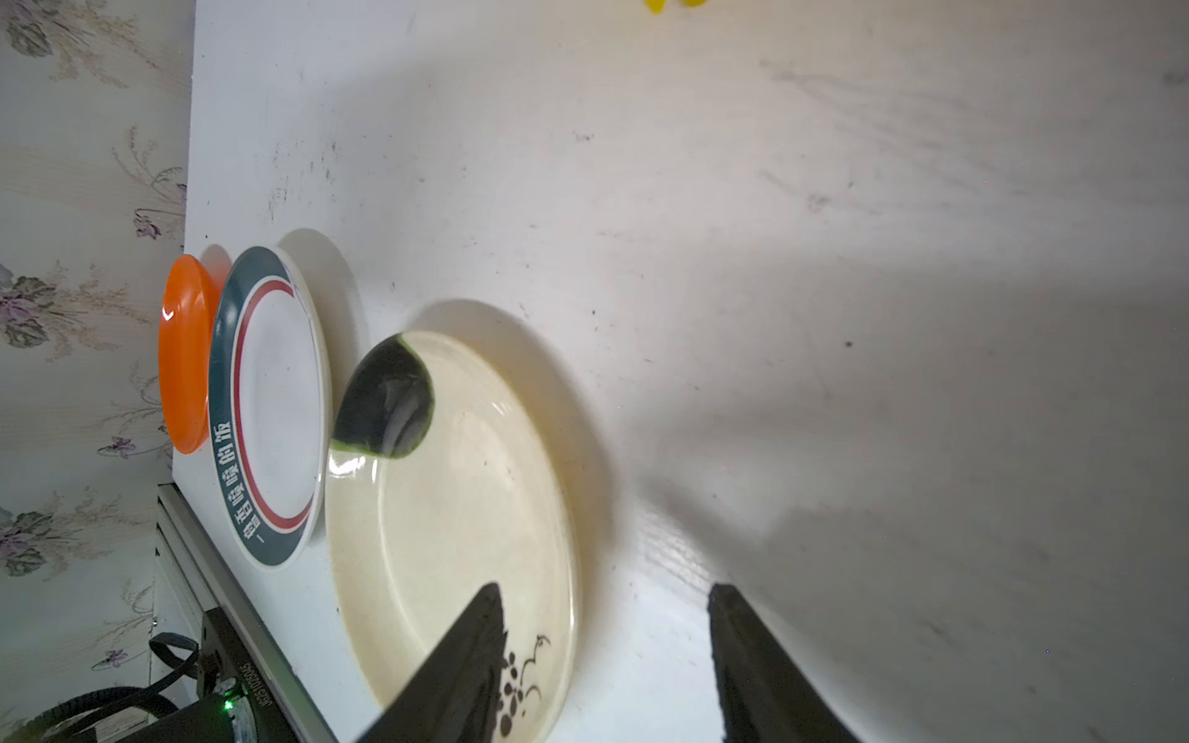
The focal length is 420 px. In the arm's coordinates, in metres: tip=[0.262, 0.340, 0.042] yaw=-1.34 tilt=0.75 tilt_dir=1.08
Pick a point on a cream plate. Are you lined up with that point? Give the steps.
Cream plate: pixel (448, 514)
Where the gripper would land, going straight down: (661, 554)
Gap right in the image ≈ -0.095 m
Gap up in the image ≈ -0.006 m (as if seen from straight overhead; perspective puts the point's pixel above the landing spot)
Image right, in the arm's axes = (cos(yaw), sin(yaw)) = (cos(-1.34), sin(-1.34)) = (0.229, -0.973)
Image up, in the arm's axes = (-sin(yaw), cos(yaw)) = (0.973, 0.229)
Move = gap right × image right + gap up × image up = -0.095 × (0.229, -0.973) + (-0.006) × (0.973, 0.229) = (-0.028, 0.091) m
New position = tip + move = (0.262, 0.340) + (-0.028, 0.091) = (0.234, 0.431) m
Length of the move = √((-0.028)² + 0.091²) = 0.095 m
Lined up (within 0.02 m)? 0.095 ≥ 0.02, so no
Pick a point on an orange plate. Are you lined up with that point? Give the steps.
Orange plate: pixel (183, 331)
Where the gripper would land, going straight down: (661, 554)
Gap right in the image ≈ -0.441 m
Gap up in the image ≈ 0.079 m
Image right, in the arm's axes = (cos(yaw), sin(yaw)) = (cos(-1.34), sin(-1.34)) = (0.229, -0.973)
Image up, in the arm's axes = (-sin(yaw), cos(yaw)) = (0.973, 0.229)
Move = gap right × image right + gap up × image up = -0.441 × (0.229, -0.973) + 0.079 × (0.973, 0.229) = (-0.024, 0.447) m
New position = tip + move = (0.262, 0.340) + (-0.024, 0.447) = (0.238, 0.787) m
Length of the move = √((-0.024)² + 0.447²) = 0.448 m
Lined up (within 0.02 m)? 0.448 ≥ 0.02, so no
